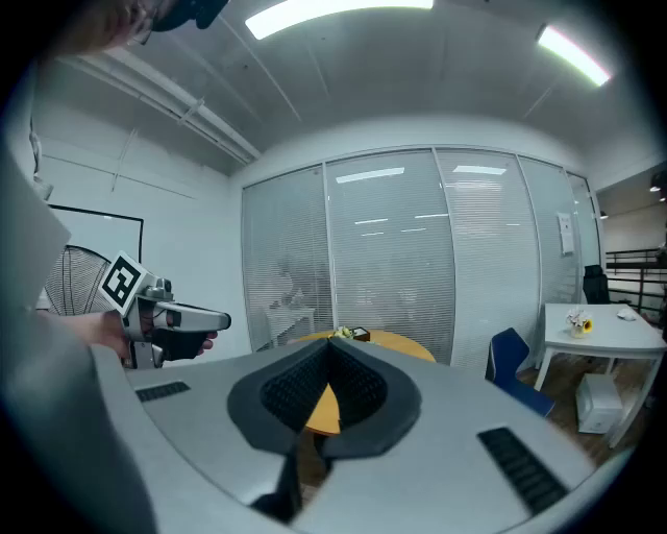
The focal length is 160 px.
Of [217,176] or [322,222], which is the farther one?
[217,176]

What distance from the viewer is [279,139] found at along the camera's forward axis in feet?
5.47

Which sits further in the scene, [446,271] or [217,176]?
[217,176]

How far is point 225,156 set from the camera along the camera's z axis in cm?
178.4

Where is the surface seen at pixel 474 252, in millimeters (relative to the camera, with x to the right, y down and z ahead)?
(1268, -99, 1136)

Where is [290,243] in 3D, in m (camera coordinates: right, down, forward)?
(-0.447, -0.211, 1.590)

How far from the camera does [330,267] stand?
1.45m

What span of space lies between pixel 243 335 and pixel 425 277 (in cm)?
209.9

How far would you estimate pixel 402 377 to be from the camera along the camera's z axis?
2.25 inches

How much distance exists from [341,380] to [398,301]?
1.38 metres

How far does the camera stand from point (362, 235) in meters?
1.40

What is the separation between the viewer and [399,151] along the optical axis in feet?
4.31

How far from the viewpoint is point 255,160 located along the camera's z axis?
1753 mm

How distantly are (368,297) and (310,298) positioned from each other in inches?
22.19

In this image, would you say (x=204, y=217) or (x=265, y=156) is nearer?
(x=204, y=217)

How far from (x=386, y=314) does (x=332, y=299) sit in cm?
50.2

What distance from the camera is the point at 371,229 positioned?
138.3cm

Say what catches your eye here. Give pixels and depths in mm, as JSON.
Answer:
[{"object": "table", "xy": [391, 341], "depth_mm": 1054}]
